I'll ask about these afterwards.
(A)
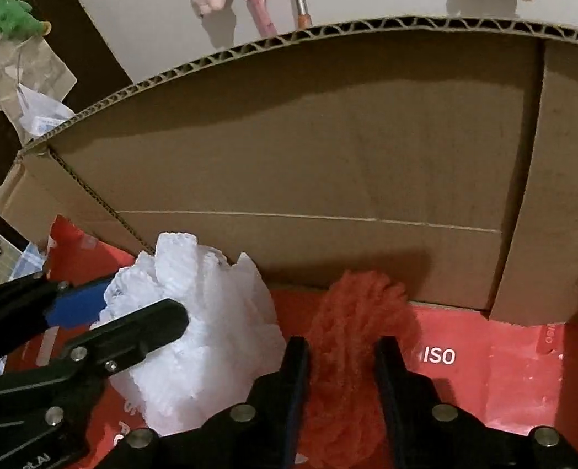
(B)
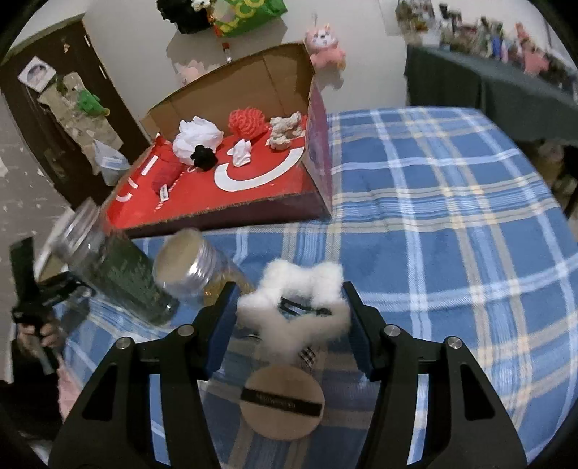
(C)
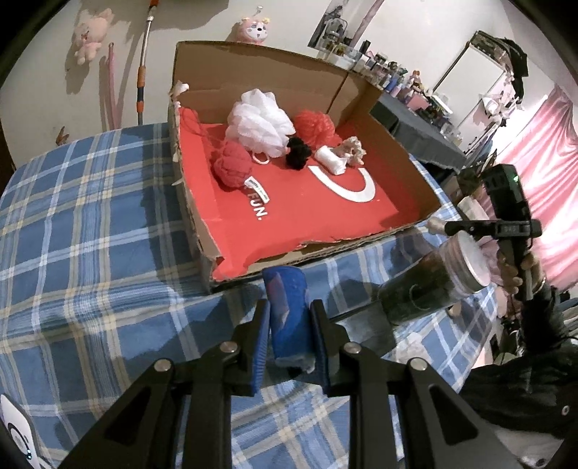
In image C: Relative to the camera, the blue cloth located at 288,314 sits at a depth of 11.3 centimetres.
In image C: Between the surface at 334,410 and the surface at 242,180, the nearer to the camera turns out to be the surface at 334,410.
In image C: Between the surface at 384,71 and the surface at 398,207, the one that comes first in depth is the surface at 398,207.
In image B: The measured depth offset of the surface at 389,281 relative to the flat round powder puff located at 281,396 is 3.6 centimetres.
